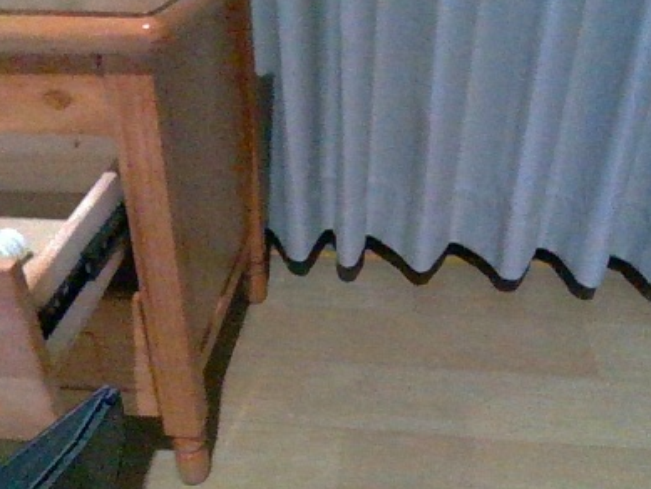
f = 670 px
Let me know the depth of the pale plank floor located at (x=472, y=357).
93.9 centimeters
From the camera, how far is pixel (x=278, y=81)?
94.9 centimeters
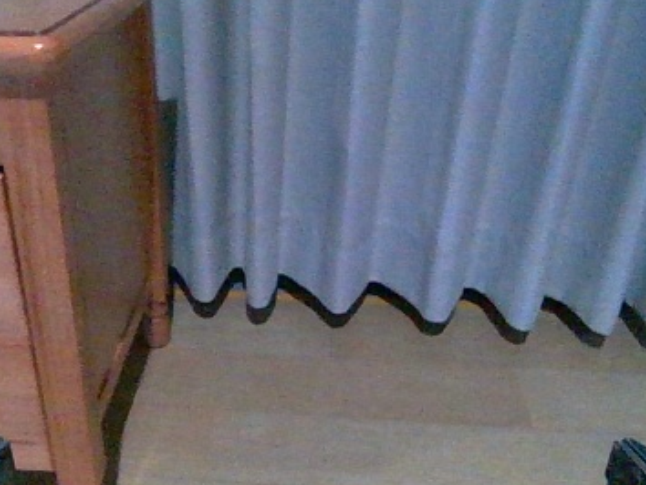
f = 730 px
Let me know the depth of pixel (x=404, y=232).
104.3 centimeters
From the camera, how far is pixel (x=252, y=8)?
87.3 centimeters
